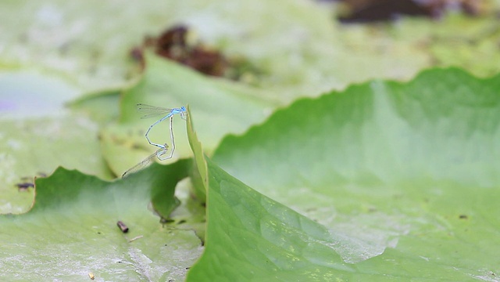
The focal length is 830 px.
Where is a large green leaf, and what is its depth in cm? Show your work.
Position in the image: (177, 92)
Edge pixels: (101, 134), (266, 92)
Apparent size = √((266 − 101)² + (134 − 92)²) = 170 px
True size ≈ 8.3 cm
Distance from the camera = focal length × true size / apparent size = 830 × 8.3 / 170 = 40.5 cm
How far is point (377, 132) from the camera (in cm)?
34.6
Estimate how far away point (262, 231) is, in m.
0.274
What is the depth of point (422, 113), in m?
0.347
